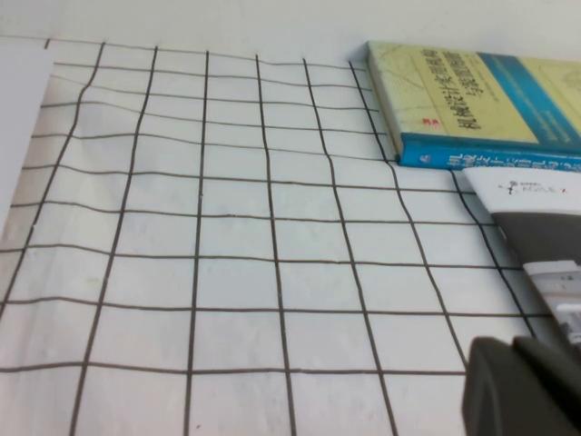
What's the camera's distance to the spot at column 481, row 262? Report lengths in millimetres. Close to 352 mm.
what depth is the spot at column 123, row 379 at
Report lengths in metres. Somewhere near 0.259 m.
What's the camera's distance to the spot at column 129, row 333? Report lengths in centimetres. Close to 27.8 cm.
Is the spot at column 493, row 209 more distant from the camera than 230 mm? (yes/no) yes
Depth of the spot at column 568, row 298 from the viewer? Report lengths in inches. The spot at column 568, row 298 sits about 12.3 in away.
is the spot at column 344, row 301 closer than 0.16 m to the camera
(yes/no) no
